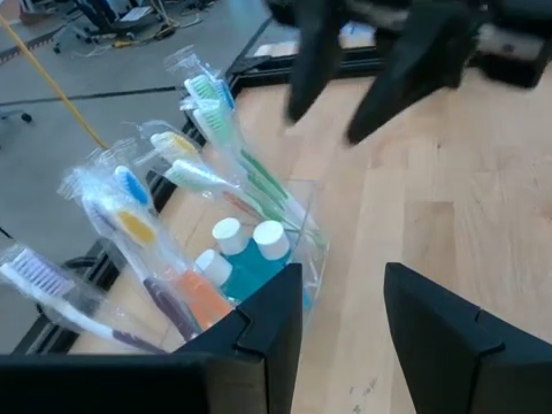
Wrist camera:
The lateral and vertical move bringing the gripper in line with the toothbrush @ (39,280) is 14.2 cm left and 3.9 cm down.
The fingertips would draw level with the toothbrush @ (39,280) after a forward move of 6.2 cm.
